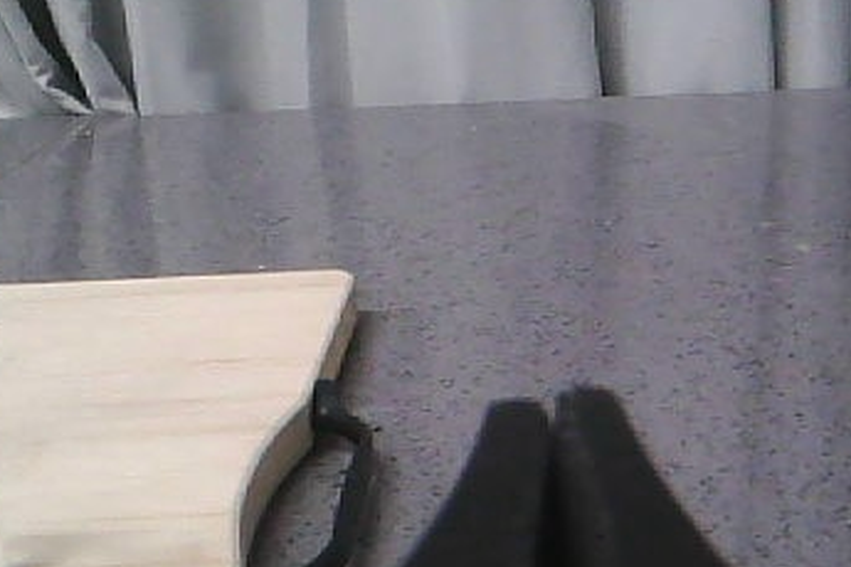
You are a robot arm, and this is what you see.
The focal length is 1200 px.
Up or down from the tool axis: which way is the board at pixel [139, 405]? Move down.
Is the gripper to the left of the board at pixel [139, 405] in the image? no
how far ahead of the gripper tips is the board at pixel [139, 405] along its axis It's 0.208 meters.
